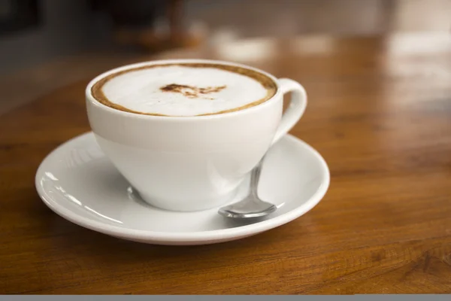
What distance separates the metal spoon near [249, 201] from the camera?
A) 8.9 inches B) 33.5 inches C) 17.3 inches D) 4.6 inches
C) 17.3 inches

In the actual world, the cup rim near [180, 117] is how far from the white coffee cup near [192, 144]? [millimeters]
16 millimeters

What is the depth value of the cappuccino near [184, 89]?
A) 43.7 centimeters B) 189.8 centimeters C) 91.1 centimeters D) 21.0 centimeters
A) 43.7 centimeters

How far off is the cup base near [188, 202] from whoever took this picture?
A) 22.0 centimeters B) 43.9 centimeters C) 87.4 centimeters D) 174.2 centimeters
B) 43.9 centimeters

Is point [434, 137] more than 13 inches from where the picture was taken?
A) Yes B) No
A) Yes

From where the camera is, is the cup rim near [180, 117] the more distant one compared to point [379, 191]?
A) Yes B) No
B) No

